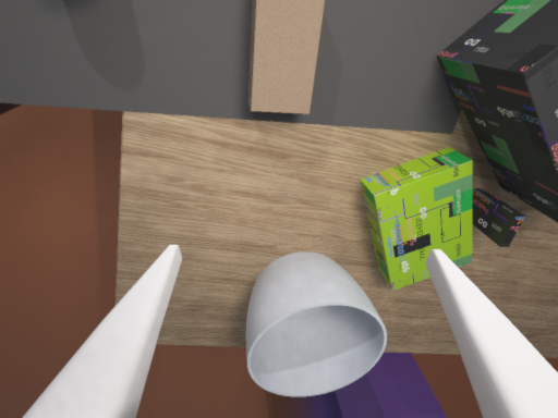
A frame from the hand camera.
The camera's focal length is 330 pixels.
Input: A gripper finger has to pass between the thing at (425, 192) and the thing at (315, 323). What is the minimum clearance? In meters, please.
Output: 0.045 m
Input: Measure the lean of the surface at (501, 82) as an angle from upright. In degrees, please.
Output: 0 deg
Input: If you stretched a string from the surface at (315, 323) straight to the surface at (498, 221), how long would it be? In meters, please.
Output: 0.317 m
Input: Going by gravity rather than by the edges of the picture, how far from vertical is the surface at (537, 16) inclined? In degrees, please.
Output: 0 deg
